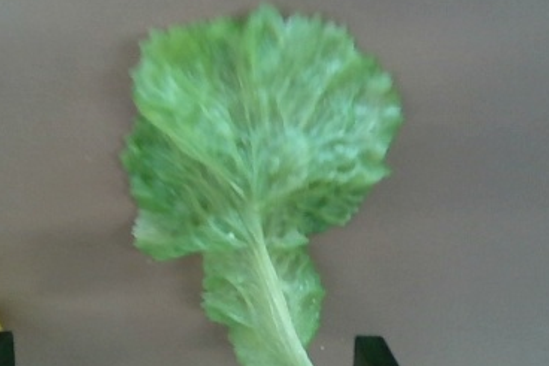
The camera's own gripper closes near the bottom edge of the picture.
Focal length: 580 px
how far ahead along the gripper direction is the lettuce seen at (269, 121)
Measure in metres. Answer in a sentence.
Depth-wise, along the approach, the lettuce seen at (269, 121) lies in front of the fingers by 0.078m.
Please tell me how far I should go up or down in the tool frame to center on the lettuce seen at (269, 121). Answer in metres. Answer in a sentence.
The up/down move of the end effector in its own frame that lines it up with the lettuce seen at (269, 121) is 0.058m up.
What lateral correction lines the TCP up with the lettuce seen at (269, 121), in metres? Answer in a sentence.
To be in line with the lettuce seen at (269, 121), the fingertips should slide 0.029m right.
